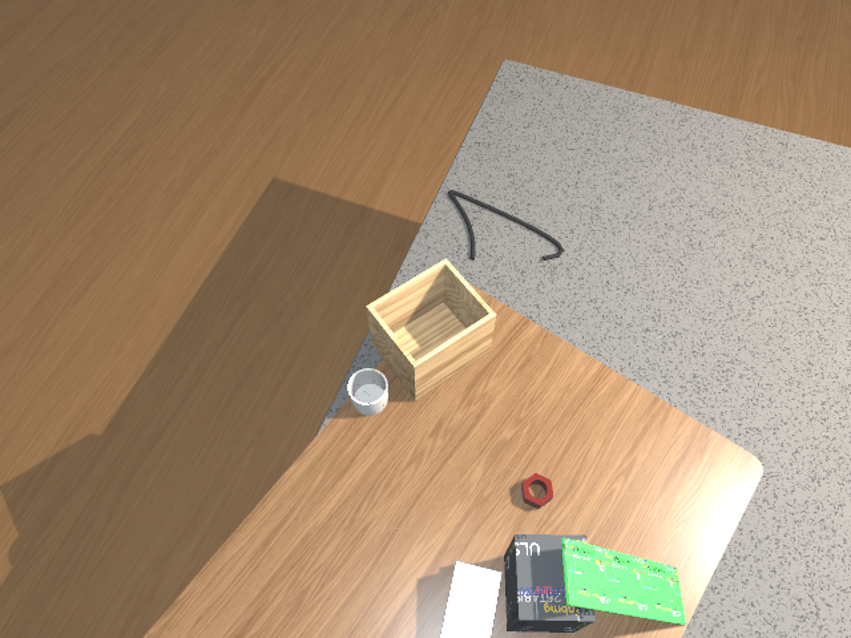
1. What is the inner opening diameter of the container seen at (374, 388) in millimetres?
43
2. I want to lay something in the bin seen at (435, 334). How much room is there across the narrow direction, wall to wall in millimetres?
86
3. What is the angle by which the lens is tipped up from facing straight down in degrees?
30
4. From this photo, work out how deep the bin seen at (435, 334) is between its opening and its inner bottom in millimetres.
90
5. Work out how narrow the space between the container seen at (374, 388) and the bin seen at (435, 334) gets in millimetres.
20
